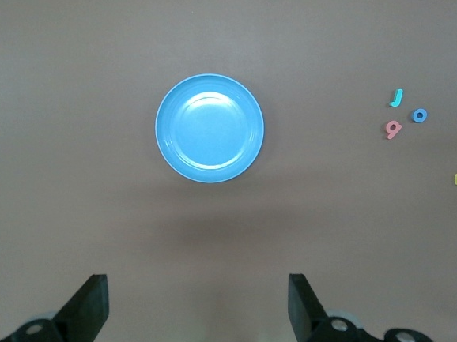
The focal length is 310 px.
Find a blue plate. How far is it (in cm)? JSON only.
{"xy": [209, 119], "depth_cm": 57.0}
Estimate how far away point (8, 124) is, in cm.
58.9
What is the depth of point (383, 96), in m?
0.56
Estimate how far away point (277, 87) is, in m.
0.56
